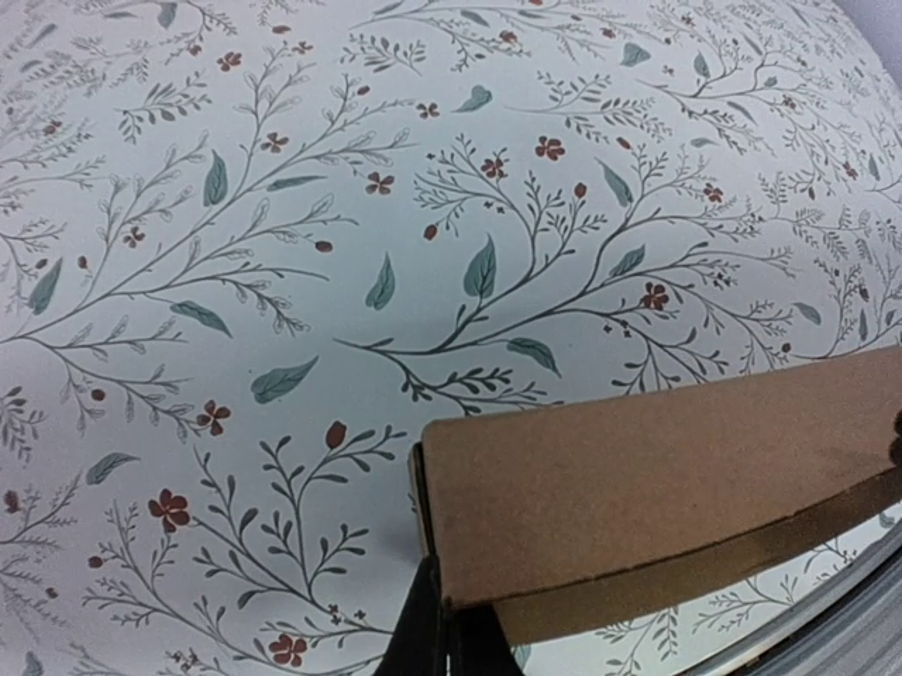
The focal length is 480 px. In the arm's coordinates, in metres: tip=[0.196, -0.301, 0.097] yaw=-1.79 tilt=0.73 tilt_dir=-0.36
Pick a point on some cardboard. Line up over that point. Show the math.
Cardboard: at (584, 517)
Where the gripper would land: (418, 528)
Gap right in the image: about 0.022 m
Gap up in the image: about 0.014 m
Image right, in the arm's axes = (cos(yaw), sin(yaw)) = (cos(-1.79), sin(-1.79)) = (-0.217, -0.976)
Image up, in the arm's axes = (-sin(yaw), cos(yaw)) = (0.976, -0.217)
Move = gap right * image right + gap up * image up = 0.022 * (-0.217, -0.976) + 0.014 * (0.976, -0.217) = (0.009, -0.025) m
Target = tip + move = (0.196, -0.301) + (0.009, -0.025) = (0.205, -0.326) m
Length of the move = sqrt(0.009^2 + (-0.025)^2) = 0.027 m
Lined up already (within 0.02 m)? 0.027 >= 0.02, so no
